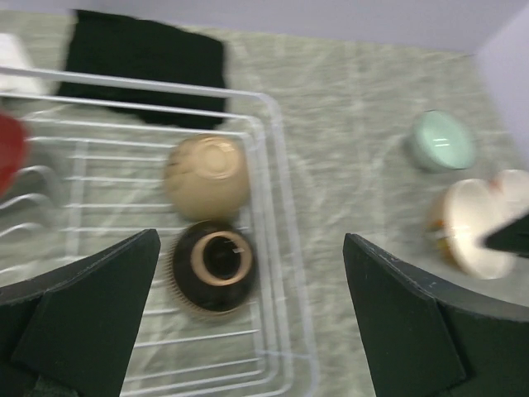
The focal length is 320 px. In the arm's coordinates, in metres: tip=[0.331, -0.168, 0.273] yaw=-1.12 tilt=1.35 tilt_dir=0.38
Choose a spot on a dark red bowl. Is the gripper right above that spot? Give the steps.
Dark red bowl: at (13, 148)
Spot straight below the gripper: (191, 300)
Offset right in the image ≈ -0.174 m
Offset up in the image ≈ 0.112 m
Image right, in the arm's axes = (cos(yaw), sin(yaw)) = (cos(-1.12), sin(-1.12)) = (0.436, -0.900)
Image up, in the arm's axes = (-sin(yaw), cos(yaw)) = (0.900, 0.436)
Move = offset right × image right + offset up × image up = -0.174 × (0.436, -0.900) + 0.112 × (0.900, 0.436) = (0.025, 0.205) m
Target = tip + move = (0.331, -0.168) + (0.025, 0.205) = (0.356, 0.037) m
Distance to move = √(0.025² + 0.205²) = 0.207 m
Lined up (within 0.02 m)? 0.207 ≥ 0.02, so no
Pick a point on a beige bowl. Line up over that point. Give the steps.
Beige bowl: at (207, 182)
Spot straight below the gripper: (191, 300)
Offset right in the image ≈ 0.000 m
Offset up in the image ≈ 0.120 m
Image right, in the arm's axes = (cos(yaw), sin(yaw)) = (cos(-1.12), sin(-1.12)) = (0.436, -0.900)
Image up, in the arm's axes = (-sin(yaw), cos(yaw)) = (0.900, 0.436)
Move = offset right × image right + offset up × image up = 0.000 × (0.436, -0.900) + 0.120 × (0.900, 0.436) = (0.108, 0.052) m
Target = tip + move = (0.331, -0.168) + (0.108, 0.052) = (0.439, -0.116) m
Distance to move = √(0.108² + 0.052²) = 0.120 m
Lined up before the move (within 0.02 m)? 0.120 ≥ 0.02, so no
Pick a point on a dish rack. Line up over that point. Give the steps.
Dish rack: at (259, 353)
Spot straight below the gripper: (191, 300)
Offset right in the image ≈ 0.092 m
Offset up in the image ≈ -0.044 m
Image right, in the arm's axes = (cos(yaw), sin(yaw)) = (cos(-1.12), sin(-1.12)) = (0.436, -0.900)
Image up, in the arm's axes = (-sin(yaw), cos(yaw)) = (0.900, 0.436)
Move = offset right × image right + offset up × image up = 0.092 × (0.436, -0.900) + (-0.044) × (0.900, 0.436) = (0.001, -0.102) m
Target = tip + move = (0.331, -0.168) + (0.001, -0.102) = (0.332, -0.270) m
Distance to move = √(0.001² + (-0.102)²) = 0.102 m
Lined up before the move (within 0.02 m)? 0.102 ≥ 0.02, so no
